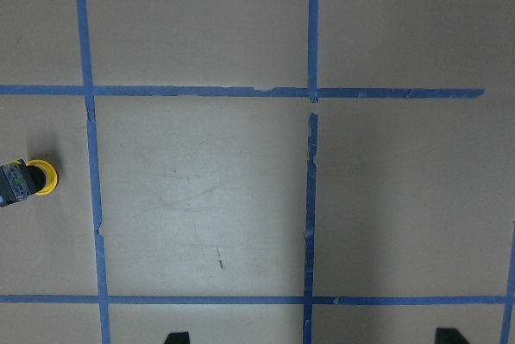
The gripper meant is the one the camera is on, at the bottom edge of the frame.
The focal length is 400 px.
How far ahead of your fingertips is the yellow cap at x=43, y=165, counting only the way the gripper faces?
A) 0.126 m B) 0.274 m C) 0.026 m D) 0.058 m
B
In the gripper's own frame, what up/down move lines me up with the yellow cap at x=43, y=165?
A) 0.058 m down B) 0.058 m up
B
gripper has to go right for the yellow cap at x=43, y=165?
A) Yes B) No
B
